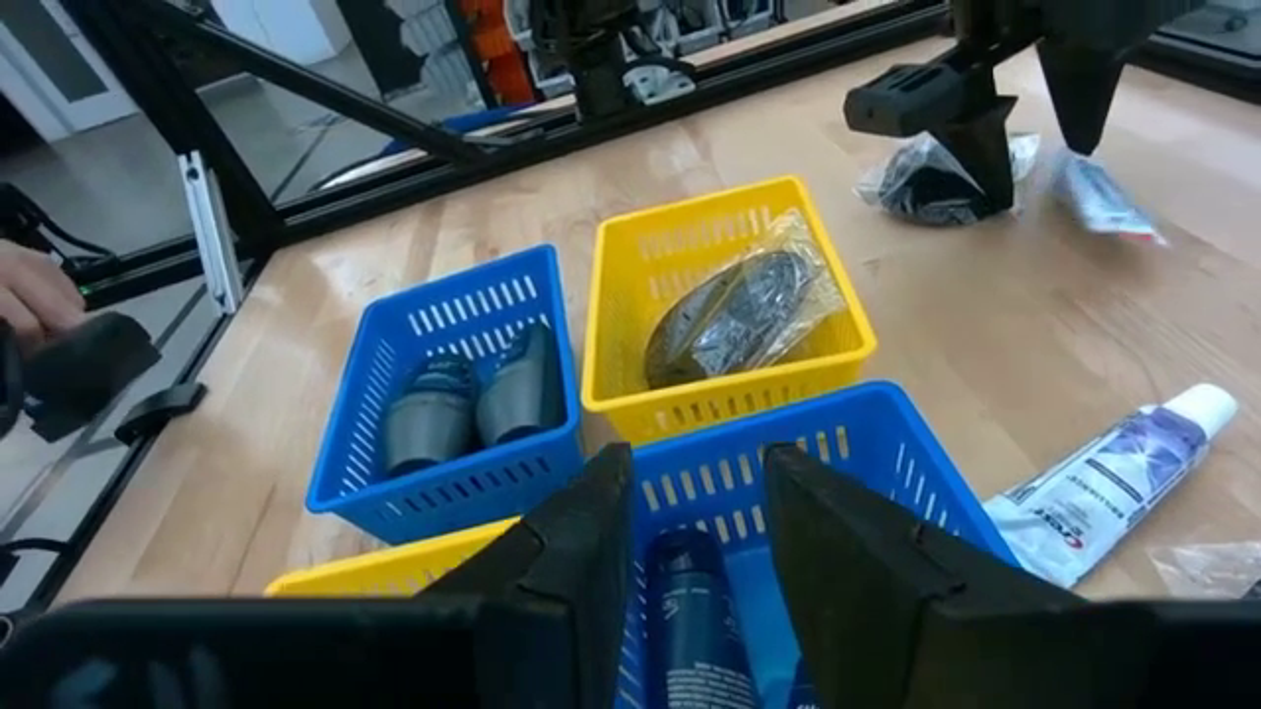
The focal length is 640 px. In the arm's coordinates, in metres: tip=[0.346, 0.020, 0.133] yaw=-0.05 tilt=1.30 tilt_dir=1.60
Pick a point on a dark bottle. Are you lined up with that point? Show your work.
Dark bottle: pixel (680, 593)
Spot straight below the gripper: below the image
Offset right in the image ≈ -0.025 m
Offset up in the image ≈ 0.042 m
Image right, in the arm's axes = (cos(yaw), sin(yaw)) = (cos(-0.05), sin(-0.05)) = (0.999, -0.050)
Image up, in the arm's axes = (-sin(yaw), cos(yaw)) = (0.050, 0.999)
Move = offset right × image right + offset up × image up = -0.025 × (0.999, -0.050) + 0.042 × (0.050, 0.999) = (-0.023, 0.043) m
Goal = tip + move = (0.346, 0.020) + (-0.023, 0.043) = (0.323, 0.063) m
Distance to move = √((-0.023)² + 0.043²) = 0.049 m
Lined up (within 0.02 m)? 0.049 ≥ 0.02, so no
